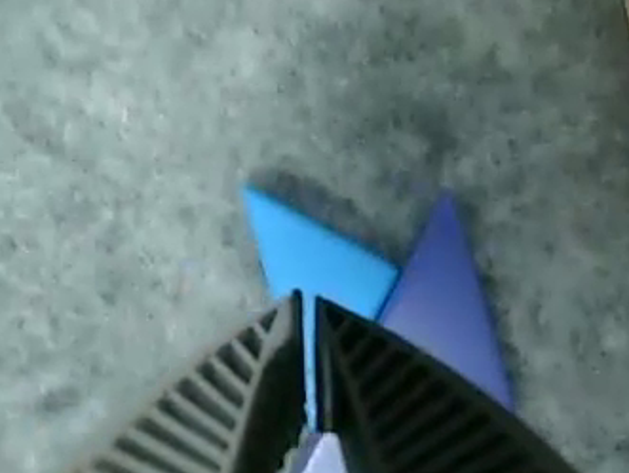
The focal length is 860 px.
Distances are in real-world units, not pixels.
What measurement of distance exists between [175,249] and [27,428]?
0.05 m

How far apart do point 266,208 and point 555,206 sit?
54mm

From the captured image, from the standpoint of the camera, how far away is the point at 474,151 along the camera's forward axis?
0.519ft

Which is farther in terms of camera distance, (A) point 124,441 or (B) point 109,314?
(B) point 109,314

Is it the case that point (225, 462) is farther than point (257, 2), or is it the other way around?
point (257, 2)

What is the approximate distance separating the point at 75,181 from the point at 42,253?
16mm

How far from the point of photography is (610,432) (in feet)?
0.54

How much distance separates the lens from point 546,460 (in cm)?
8.8

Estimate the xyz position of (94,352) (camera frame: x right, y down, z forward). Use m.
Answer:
(-0.044, 0.023, 0.178)

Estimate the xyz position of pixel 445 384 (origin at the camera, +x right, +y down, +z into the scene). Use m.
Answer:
(0.015, 0.017, 0.102)

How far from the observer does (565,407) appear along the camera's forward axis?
16.6 cm

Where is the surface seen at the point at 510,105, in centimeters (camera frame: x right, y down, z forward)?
(3.6, -2.4, 15.6)

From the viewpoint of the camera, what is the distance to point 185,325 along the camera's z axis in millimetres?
175

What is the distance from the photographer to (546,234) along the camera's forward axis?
0.16 meters

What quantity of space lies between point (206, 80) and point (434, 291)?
0.06 metres

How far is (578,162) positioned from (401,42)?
0.04 meters

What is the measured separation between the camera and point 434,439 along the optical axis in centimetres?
9.5

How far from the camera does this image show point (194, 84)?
0.16 metres

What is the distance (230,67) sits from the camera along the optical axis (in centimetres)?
16.0

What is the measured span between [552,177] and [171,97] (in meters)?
0.07

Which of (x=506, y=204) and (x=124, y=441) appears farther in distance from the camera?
(x=506, y=204)
